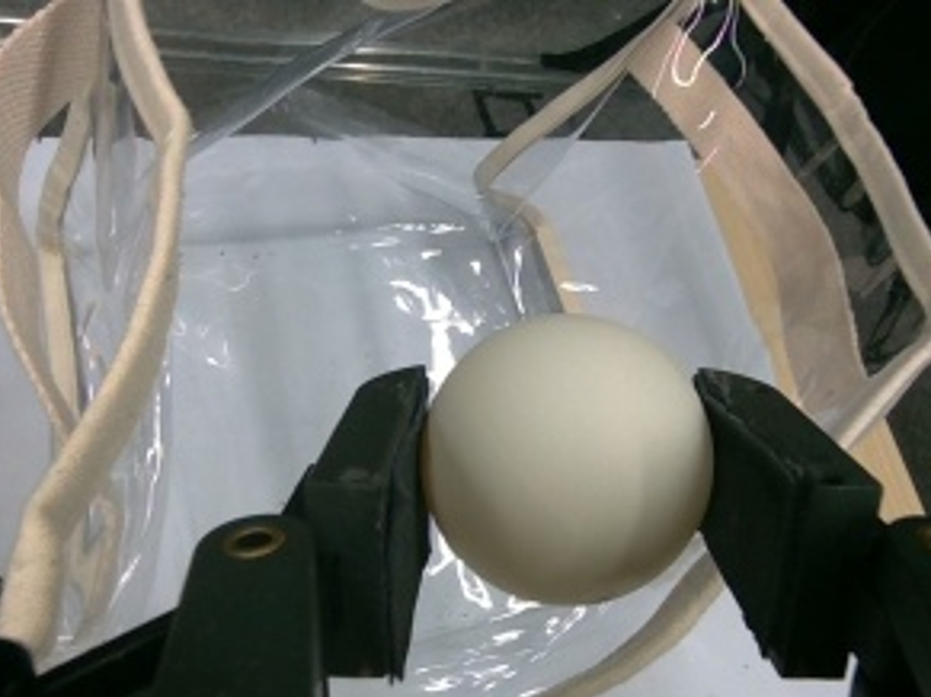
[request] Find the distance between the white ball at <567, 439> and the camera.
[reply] 8.2 centimetres
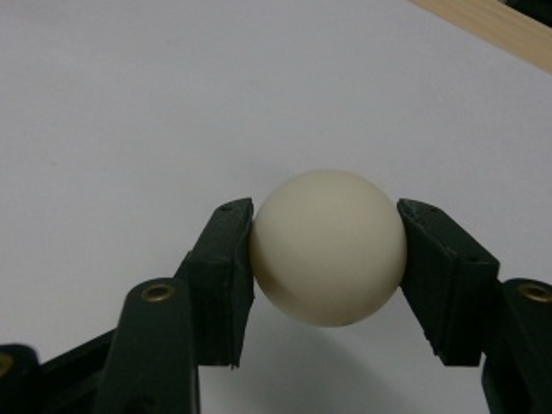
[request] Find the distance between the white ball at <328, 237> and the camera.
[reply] 8.0 centimetres
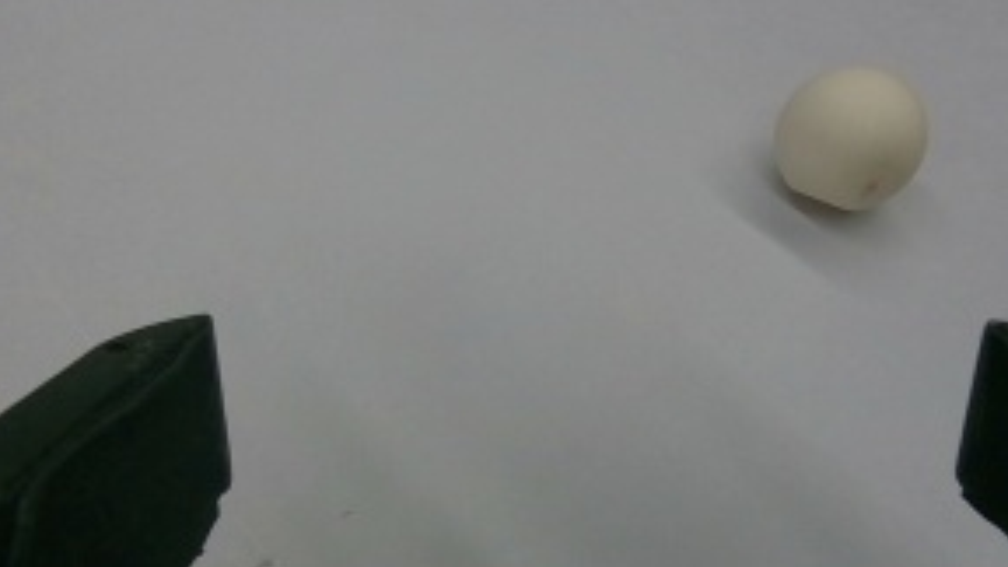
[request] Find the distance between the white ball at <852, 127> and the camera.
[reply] 19.8 centimetres
